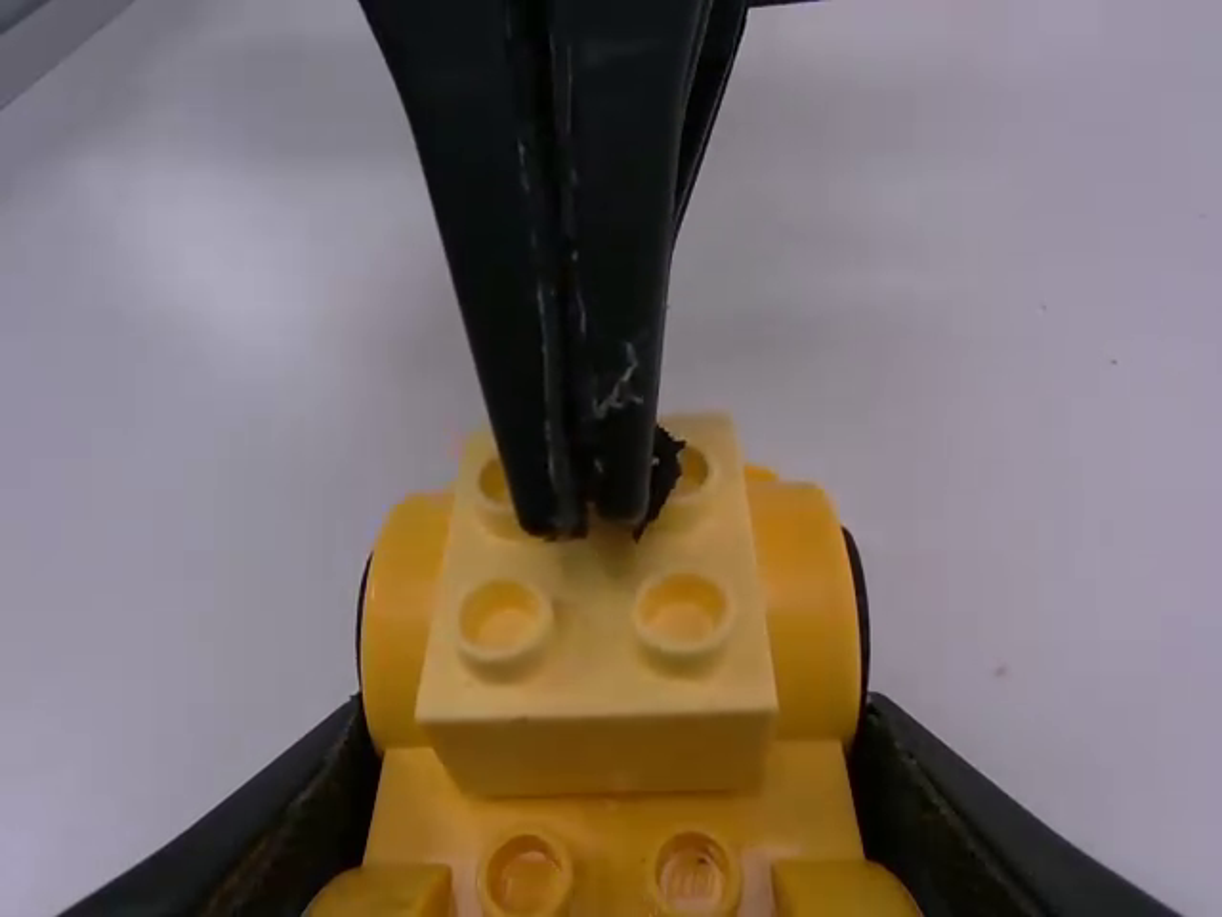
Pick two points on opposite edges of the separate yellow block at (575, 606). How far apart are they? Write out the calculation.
True span ~ 3.2 cm
Endpoints: (433, 610), (763, 601)
Span in the image = sqrt((763 - 433)**2 + (610 - 601)**2) = 330 px
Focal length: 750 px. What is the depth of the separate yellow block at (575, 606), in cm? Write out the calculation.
Depth = focal length * true span / span in the image = 750 * 3.2 / 330 = 7.3 cm
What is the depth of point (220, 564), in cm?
12.8
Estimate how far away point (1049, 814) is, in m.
0.095
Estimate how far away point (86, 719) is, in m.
0.111
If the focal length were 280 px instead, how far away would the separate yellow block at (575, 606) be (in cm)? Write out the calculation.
Depth = focal length * true span / span in the image = 280 * 3.2 / 330 = 2.7 cm
